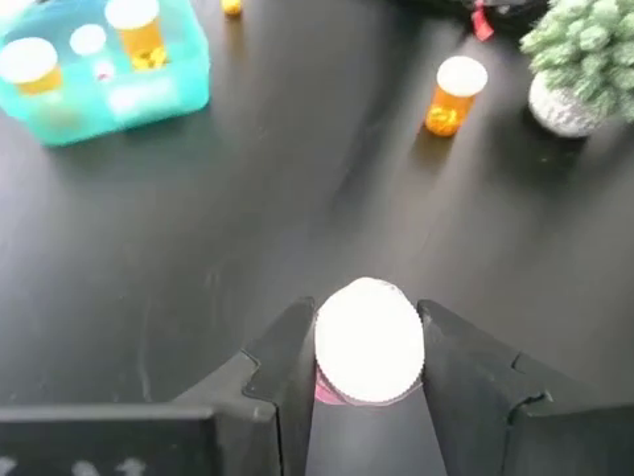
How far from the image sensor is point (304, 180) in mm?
411

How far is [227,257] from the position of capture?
36.9 cm

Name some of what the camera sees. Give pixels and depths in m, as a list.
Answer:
- white cap [367, 339]: 0.096 m

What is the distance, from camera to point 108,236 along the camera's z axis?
1.220 feet

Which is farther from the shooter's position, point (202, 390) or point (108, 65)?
point (108, 65)

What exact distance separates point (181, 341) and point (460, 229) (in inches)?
10.29

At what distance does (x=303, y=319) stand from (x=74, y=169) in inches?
15.41

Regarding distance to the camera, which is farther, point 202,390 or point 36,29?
point 36,29

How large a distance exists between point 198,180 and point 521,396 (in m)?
0.380

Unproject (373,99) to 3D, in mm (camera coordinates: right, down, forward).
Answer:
(62, -151, 468)

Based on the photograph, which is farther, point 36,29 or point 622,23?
point 36,29

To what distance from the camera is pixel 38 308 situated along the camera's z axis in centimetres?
33.9

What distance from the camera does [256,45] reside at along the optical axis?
0.499 m

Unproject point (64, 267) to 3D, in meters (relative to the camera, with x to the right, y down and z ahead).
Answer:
(-0.208, 0.025, 0.356)

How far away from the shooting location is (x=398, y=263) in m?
0.374

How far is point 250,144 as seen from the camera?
0.429m

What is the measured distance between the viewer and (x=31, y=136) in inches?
16.49

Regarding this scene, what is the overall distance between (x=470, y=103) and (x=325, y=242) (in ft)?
0.648
